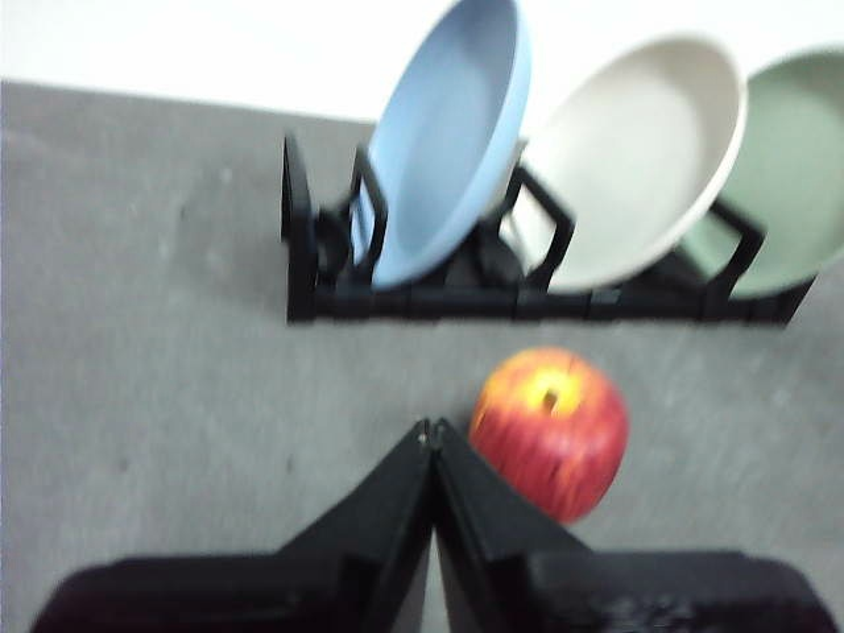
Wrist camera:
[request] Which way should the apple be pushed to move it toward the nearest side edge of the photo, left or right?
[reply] right
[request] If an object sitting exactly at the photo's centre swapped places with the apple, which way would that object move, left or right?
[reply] right
